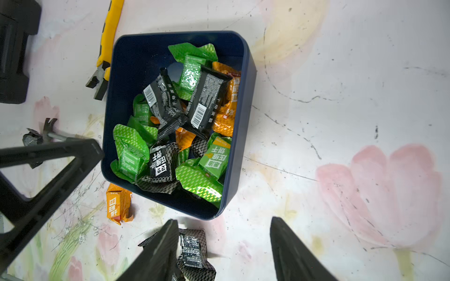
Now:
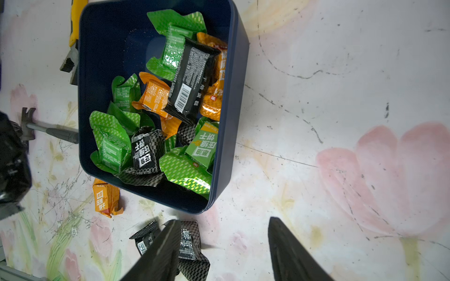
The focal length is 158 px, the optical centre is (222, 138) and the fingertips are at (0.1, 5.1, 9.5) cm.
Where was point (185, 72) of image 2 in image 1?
[201, 94]
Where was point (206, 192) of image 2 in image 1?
[216, 200]
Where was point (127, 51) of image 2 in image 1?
[148, 73]
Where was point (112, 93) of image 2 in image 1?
[133, 109]
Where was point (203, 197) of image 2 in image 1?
[214, 205]
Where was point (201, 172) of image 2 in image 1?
[213, 182]
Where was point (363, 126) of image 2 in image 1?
[356, 145]
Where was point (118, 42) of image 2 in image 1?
[141, 64]
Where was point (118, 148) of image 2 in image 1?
[137, 158]
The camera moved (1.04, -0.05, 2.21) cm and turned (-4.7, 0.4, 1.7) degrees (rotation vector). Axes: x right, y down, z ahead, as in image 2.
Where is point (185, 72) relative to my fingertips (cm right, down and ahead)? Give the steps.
Same point in image 1: (201, 94)
Lens distortion: small
Corrected for the turn = (201, 94) rotated by (4.7, -0.4, -1.7) degrees = (198, 80)
Shift in x = 198 - 185 = 13 px
Pixels from centre = 198 - 222 = -24 px
Depth = (focal length × move right - pixels from centre × move ahead) / shift = (158 × 1.04 - (-24) × 2.21) / 13 = (164.32 - (-53.04)) / 13 = 217.36 / 13 = 16.7 cm
Right of the camera ≈ -3.9 cm
Down from the camera ≈ -6.5 cm
From the fingertips = (right, down, depth) - fingertips = (-3.9, -6.5, 16.7) - (0.1, 5.1, 9.5) = (-4.0, -11.6, 7.2) cm
Between the fingers? no
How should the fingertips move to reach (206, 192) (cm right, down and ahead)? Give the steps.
Same point in image 1: (216, 200)
Lens distortion: small
Corrected for the turn = (216, 200) rotated by (4.7, -0.4, -1.7) degrees = (217, 186)
Shift in x = 217 - 206 = 11 px
Pixels from centre = 217 - 222 = -5 px
Depth = (focal length × move right - pixels from centre × move ahead) / shift = (158 × 1.04 - (-5) × 2.21) / 11 = (164.32 - (-11.05)) / 11 = 175.37 / 11 = 15.9 cm
Right of the camera ≈ -1.6 cm
Down from the camera ≈ 5.1 cm
From the fingertips = (right, down, depth) - fingertips = (-1.6, 5.1, 15.9) - (0.1, 5.1, 9.5) = (-1.7, 0.0, 6.4) cm
Between the fingers? no
